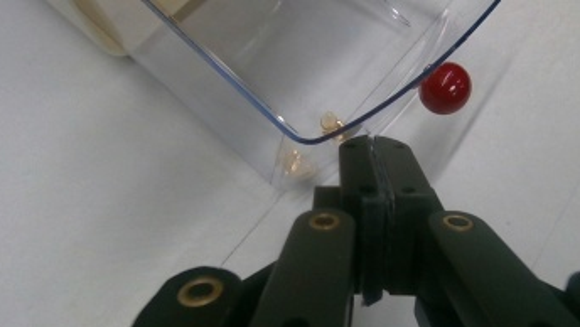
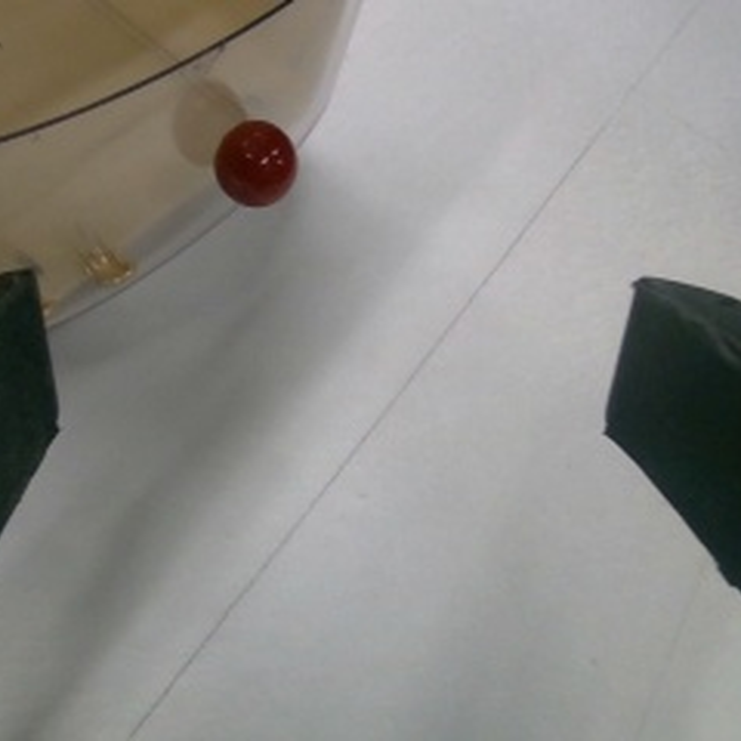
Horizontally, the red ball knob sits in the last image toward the left.
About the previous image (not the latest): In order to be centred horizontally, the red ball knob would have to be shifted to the left.
